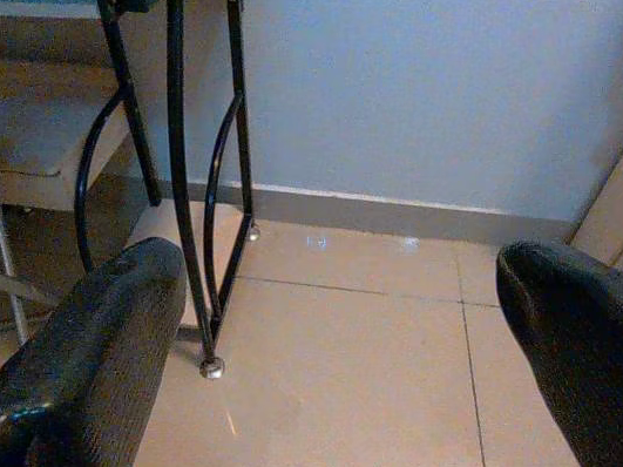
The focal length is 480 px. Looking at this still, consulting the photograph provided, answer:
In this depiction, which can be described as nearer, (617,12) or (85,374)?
(85,374)

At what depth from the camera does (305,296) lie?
37.08 inches

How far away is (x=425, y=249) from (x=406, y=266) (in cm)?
6.9

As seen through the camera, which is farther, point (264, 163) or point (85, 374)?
point (264, 163)

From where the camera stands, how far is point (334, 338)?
34.49 inches

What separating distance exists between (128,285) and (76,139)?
0.733m

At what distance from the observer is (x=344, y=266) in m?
0.994

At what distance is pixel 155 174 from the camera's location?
99.5cm

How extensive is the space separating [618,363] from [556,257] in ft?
0.080

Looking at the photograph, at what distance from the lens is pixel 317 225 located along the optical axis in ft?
3.520

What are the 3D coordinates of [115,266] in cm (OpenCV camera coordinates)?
(-3.4, 0.6, 8.2)

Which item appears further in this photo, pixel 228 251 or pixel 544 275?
pixel 228 251

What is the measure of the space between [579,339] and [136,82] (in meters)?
0.905

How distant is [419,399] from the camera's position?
2.618 feet

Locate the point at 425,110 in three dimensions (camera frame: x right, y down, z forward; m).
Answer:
(0.202, -0.217, 0.831)

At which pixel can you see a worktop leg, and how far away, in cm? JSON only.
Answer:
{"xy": [178, 171], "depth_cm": 59.5}

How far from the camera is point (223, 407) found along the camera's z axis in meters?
0.796

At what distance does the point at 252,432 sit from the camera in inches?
30.31
